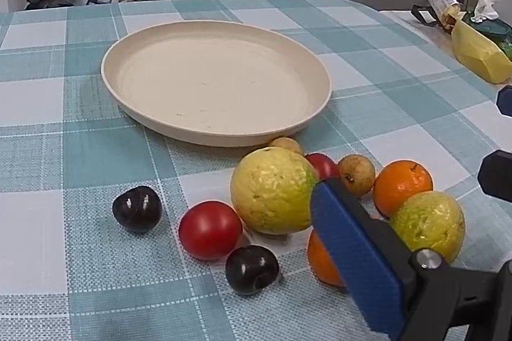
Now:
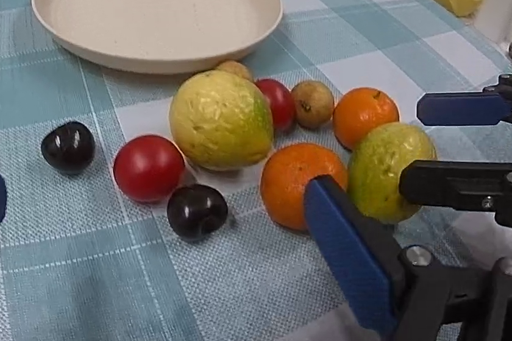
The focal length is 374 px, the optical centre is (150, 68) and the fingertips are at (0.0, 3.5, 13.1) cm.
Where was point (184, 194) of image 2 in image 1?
[241, 253]
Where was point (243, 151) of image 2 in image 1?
[297, 218]
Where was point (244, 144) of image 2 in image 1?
[297, 211]
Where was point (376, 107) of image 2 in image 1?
[412, 178]
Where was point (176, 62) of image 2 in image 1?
[236, 136]
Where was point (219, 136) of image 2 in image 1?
[276, 204]
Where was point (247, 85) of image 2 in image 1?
[300, 159]
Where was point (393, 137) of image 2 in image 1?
[426, 205]
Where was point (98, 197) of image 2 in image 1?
[162, 254]
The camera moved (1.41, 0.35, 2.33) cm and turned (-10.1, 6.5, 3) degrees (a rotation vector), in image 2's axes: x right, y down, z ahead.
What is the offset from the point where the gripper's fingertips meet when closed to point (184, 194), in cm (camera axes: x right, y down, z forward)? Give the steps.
In image 1: (241, 253)
Lens distortion: too large to triangulate
Estimated depth: about 15.0 cm
Right of the camera: about 1.4 cm
Down from the camera: about 5.3 cm
Offset = (right, down, depth) - fingertips = (1.4, 5.3, 15.0) - (0.0, 3.5, 13.1) = (1.4, 1.8, 1.9) cm
Is that point where the fingertips would close? no
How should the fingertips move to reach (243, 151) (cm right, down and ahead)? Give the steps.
In image 1: (297, 218)
Lens distortion: too large to triangulate
Estimated depth: about 15.6 cm
Right of the camera: about 4.0 cm
Down from the camera: about 3.6 cm
Offset = (right, down, depth) - fingertips = (4.0, 3.6, 15.6) - (0.0, 3.5, 13.1) = (4.0, 0.1, 2.5) cm
Is that point where the fingertips would close? no
